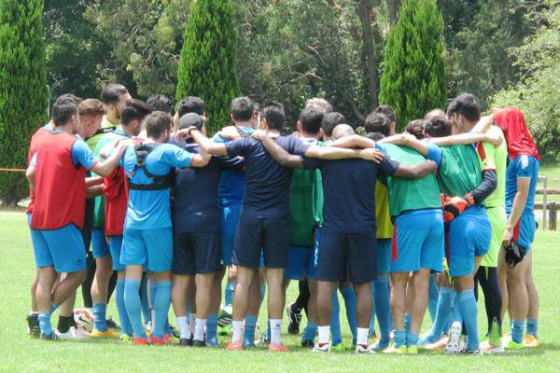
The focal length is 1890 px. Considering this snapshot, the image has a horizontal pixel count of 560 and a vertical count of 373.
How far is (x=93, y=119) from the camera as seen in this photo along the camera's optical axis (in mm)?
19547

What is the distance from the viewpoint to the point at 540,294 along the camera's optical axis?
26609 mm

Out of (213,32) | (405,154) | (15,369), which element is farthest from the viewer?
(213,32)

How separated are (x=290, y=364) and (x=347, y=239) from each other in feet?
6.05

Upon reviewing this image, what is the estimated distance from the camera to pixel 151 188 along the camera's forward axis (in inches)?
694

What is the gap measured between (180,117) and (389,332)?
296 centimetres

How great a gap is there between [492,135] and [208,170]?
266 cm

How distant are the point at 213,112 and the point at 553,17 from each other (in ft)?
37.8

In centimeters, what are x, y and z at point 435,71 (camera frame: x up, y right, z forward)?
(373, 503, 6131)

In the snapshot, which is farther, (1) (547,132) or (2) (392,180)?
(1) (547,132)

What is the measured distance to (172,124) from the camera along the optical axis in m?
18.3

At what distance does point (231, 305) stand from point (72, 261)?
4154mm

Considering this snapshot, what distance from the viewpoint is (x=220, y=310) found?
20.7 meters

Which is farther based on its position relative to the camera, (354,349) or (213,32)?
(213,32)

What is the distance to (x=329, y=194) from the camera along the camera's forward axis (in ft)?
55.7

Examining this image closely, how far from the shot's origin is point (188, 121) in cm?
1803

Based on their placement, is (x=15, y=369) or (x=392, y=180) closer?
(x=15, y=369)

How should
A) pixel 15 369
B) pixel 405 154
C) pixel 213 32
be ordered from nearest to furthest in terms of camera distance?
pixel 15 369 < pixel 405 154 < pixel 213 32

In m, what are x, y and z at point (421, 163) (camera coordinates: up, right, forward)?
(0.21, 1.28, 17.08)

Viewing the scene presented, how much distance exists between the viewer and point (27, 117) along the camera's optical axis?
200 ft

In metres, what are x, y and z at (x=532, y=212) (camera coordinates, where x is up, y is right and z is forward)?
(-0.26, 2.59, 19.44)

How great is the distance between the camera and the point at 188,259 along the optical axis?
1780 centimetres

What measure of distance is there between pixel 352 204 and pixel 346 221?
157 mm
